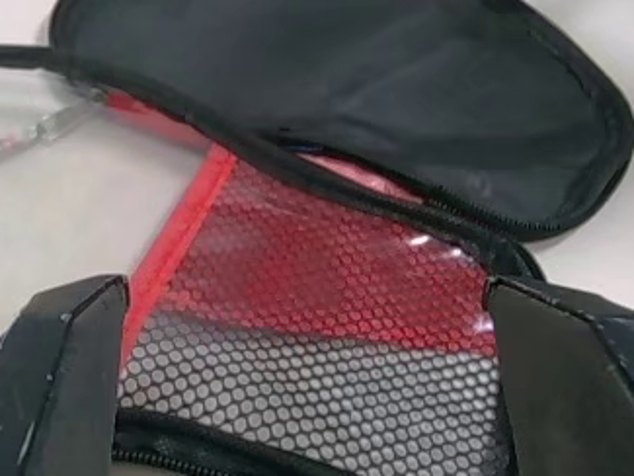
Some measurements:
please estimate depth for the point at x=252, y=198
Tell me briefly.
The camera is 25.3 centimeters from the point at x=252, y=198.
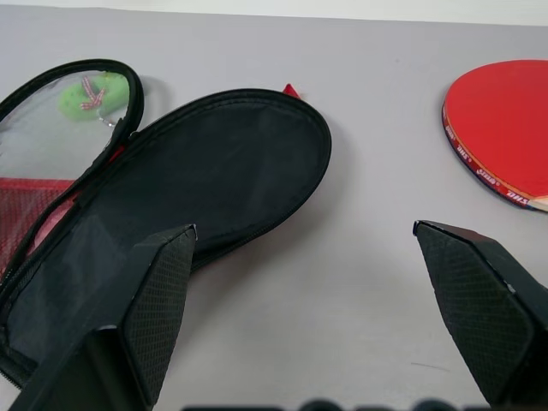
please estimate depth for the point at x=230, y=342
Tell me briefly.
The camera is 18.8 centimeters from the point at x=230, y=342.
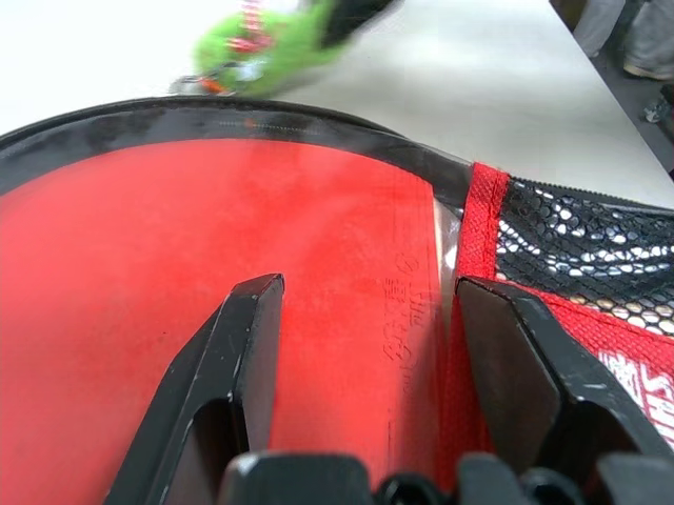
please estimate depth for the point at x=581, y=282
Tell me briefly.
The camera is 11.8 centimeters from the point at x=581, y=282.
